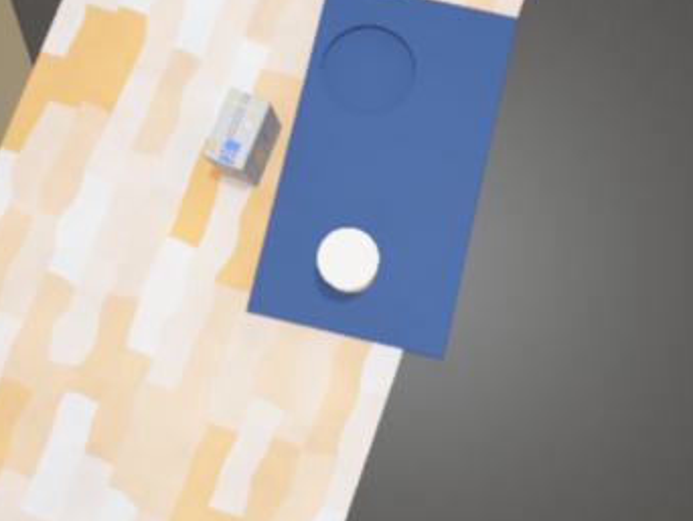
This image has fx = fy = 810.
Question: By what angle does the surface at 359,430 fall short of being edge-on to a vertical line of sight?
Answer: About 89 deg

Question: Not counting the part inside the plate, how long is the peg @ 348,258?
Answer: About 67 mm

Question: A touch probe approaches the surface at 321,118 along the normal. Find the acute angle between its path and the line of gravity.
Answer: About 0 deg

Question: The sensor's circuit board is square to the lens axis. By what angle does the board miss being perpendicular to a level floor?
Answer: About 86 deg

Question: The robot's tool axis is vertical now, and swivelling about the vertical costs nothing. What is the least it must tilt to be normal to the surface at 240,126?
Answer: About 0 deg

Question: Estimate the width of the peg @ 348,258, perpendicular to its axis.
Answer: About 28 mm

